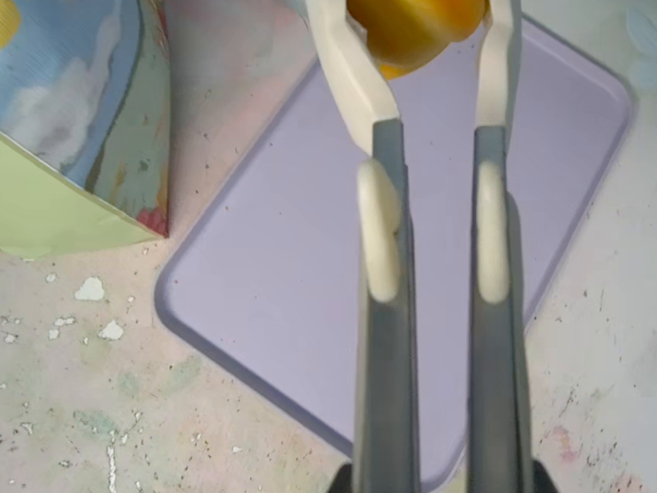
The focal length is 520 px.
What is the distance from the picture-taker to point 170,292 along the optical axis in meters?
0.45

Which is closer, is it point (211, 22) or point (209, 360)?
point (209, 360)

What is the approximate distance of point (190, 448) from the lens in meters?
0.43

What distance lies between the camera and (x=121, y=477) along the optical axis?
17.21 inches

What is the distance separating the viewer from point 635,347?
1.348ft

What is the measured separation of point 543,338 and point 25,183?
0.37 m

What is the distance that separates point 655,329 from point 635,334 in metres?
0.02

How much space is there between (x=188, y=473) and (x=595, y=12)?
0.52m

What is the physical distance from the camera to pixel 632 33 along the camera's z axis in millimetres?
457

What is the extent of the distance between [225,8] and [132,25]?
170 millimetres

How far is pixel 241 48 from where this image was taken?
0.48 m

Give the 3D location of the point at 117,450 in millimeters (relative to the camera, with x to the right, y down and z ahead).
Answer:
(-148, 138, 440)

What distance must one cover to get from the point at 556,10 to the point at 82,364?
505mm

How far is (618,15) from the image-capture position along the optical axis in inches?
18.19

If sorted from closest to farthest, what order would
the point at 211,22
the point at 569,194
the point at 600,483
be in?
the point at 600,483, the point at 569,194, the point at 211,22

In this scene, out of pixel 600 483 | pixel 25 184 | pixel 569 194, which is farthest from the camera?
pixel 569 194

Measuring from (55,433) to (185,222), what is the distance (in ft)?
0.55

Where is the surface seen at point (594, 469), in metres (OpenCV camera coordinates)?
(0.214, 0.166, 0.400)

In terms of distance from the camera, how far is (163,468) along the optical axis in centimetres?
43.4

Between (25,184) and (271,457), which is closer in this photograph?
(25,184)

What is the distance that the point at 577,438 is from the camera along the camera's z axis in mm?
405

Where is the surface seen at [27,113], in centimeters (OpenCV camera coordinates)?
(-13.9, -6.1, 27.8)

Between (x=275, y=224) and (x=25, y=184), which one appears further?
(x=275, y=224)
